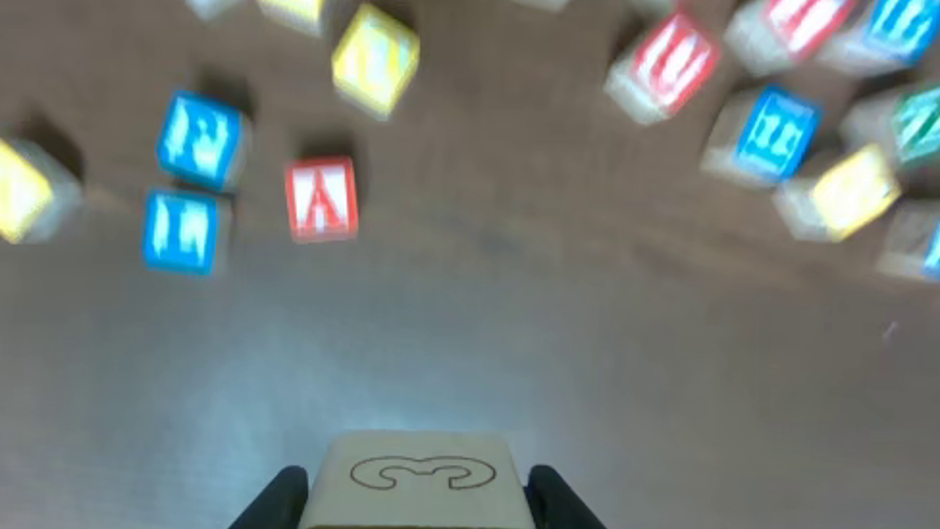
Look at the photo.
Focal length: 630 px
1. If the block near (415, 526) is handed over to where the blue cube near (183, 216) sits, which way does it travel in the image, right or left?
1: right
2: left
2
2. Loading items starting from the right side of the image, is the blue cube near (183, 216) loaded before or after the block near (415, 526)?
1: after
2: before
1
